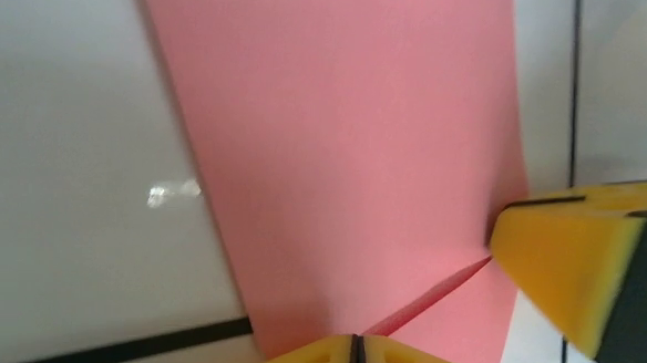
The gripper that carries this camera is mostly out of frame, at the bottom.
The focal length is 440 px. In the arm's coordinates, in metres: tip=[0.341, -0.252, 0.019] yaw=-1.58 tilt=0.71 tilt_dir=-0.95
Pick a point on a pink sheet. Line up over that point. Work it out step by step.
Pink sheet: pixel (340, 58)
Where the gripper would land: (332, 339)
Gap right in the image ≈ 0.001 m
Gap up in the image ≈ 0.065 m
Image right, in the arm's axes = (cos(yaw), sin(yaw)) = (cos(-1.58), sin(-1.58)) = (-0.009, -1.000)
Image up, in the arm's axes = (-sin(yaw), cos(yaw)) = (1.000, -0.009)
Move = gap right * image right + gap up * image up = 0.001 * (-0.009, -1.000) + 0.065 * (1.000, -0.009) = (0.065, -0.002) m
Target = tip + move = (0.341, -0.252) + (0.065, -0.002) = (0.406, -0.254) m
Length of the move = sqrt(0.065^2 + (-0.002)^2) = 0.065 m
Lined up to begin with (within 0.02 m)? 0.065 >= 0.02, so no
